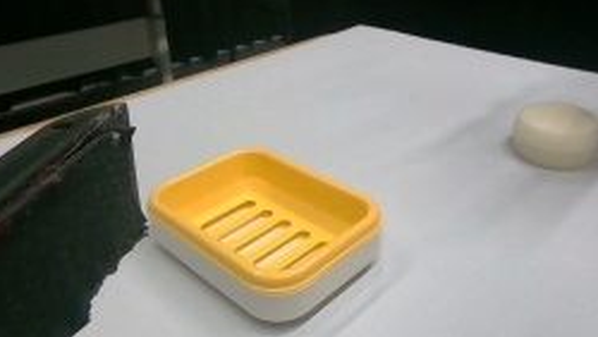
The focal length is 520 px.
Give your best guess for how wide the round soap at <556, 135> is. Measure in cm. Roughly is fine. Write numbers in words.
six centimetres

